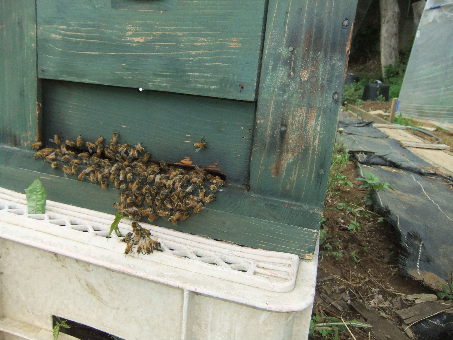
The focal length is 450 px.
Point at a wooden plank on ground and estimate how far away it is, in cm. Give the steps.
Location: (425, 145)
Edge pixels: (399, 142), (449, 147)
Span in pixels = √((449 - 399)² + (147 - 142)²) = 50 px
Real span ≈ 31.9 cm
Depth = focal length × real span / span in pixels = 450 × 31.9 / 50 = 287.1 cm
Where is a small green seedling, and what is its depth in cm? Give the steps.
Location: (373, 182)
Edge pixels: (357, 177), (394, 190)
Span in pixels = √((394 - 357)² + (190 - 177)²) = 39 px
Real span ≈ 16.4 cm
Depth = focal length × real span / span in pixels = 450 × 16.4 / 39 = 189.2 cm
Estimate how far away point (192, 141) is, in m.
1.308
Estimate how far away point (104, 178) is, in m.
1.310
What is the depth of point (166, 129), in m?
1.318
